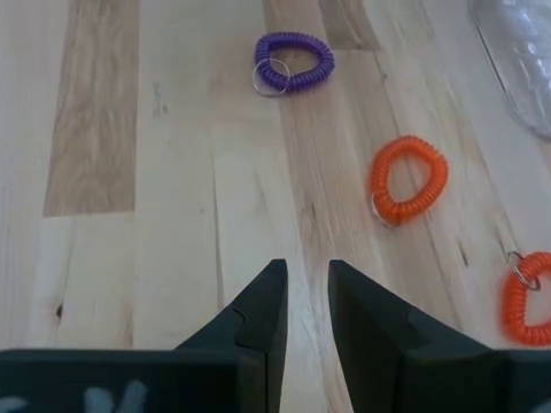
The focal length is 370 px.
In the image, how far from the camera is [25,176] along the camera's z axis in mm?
195

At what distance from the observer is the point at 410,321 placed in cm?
6.8

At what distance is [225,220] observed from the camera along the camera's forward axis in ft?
0.658

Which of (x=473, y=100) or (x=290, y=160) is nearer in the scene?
(x=290, y=160)

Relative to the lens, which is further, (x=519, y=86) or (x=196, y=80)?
(x=519, y=86)

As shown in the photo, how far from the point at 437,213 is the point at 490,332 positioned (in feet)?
0.226

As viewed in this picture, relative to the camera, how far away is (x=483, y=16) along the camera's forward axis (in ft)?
0.986

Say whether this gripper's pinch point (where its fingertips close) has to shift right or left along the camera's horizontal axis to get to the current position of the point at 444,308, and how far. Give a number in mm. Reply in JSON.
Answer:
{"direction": "right", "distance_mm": 80}

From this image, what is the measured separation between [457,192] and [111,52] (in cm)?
23.4

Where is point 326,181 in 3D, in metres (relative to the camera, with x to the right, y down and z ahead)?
(0.030, -0.014, 0.219)

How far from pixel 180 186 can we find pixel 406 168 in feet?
0.446

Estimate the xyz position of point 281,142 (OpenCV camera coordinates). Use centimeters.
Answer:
(0.4, -3.8, 22.6)

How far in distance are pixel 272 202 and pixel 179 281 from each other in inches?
2.57

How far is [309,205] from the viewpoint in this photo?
211mm

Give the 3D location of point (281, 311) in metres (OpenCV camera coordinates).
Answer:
(0.001, 0.021, 0.076)

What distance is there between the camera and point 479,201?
0.228 m

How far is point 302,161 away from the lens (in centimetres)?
22.3

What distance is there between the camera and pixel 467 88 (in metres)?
0.266

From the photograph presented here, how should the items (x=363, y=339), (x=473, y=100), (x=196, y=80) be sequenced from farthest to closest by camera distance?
(x=473, y=100) > (x=196, y=80) > (x=363, y=339)

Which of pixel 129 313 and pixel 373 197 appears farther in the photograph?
pixel 373 197

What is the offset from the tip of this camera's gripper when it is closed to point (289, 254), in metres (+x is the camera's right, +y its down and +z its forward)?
(-0.002, 0.006, 0.089)

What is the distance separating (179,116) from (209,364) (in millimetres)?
207

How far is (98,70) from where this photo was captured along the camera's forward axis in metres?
0.230

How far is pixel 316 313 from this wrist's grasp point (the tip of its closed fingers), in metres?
0.085

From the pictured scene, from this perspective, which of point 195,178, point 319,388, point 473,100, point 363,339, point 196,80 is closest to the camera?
point 363,339

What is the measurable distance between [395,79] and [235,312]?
0.775 feet

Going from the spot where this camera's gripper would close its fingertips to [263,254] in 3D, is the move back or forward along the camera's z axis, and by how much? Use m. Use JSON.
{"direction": "forward", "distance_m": 0.087}
